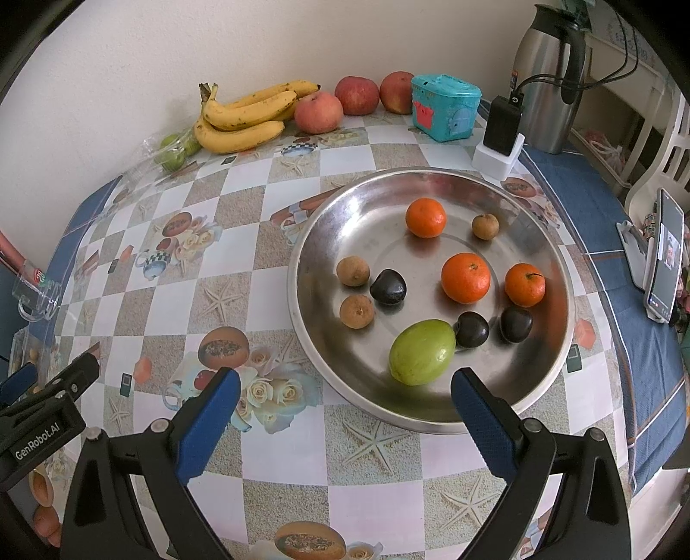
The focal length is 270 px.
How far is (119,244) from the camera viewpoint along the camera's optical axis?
0.30 m

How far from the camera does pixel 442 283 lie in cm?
19.5

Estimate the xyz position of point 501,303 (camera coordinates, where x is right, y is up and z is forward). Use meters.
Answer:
(0.134, -0.006, 0.195)

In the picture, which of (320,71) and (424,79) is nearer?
(424,79)

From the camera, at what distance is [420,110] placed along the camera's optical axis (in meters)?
0.29

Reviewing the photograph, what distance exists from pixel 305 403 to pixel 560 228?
0.32 meters

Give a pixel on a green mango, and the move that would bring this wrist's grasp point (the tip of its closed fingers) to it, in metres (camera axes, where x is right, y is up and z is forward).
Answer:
(421, 351), offset (0.047, 0.002, 0.026)

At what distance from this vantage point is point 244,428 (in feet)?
0.58

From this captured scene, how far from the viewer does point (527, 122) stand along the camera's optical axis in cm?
27.9

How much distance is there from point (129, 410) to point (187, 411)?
0.22 metres

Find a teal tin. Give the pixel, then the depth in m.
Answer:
(444,108), 0.256 m

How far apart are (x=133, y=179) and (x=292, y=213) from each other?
1.542 feet

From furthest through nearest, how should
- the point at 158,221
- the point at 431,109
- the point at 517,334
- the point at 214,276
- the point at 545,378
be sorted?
the point at 158,221 → the point at 431,109 → the point at 214,276 → the point at 517,334 → the point at 545,378

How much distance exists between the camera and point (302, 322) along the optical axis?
0.576 ft

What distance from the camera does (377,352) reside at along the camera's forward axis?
0.19 metres

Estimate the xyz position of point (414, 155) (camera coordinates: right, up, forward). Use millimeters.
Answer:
(90, 180, 294)

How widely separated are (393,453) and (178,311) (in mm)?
236

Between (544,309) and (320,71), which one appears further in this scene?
(320,71)

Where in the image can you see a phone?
(664, 259)

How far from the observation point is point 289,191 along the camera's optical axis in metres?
0.28

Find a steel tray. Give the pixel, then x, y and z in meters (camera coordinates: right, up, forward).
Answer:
[328,241], at (-0.013, 0.047, 0.226)
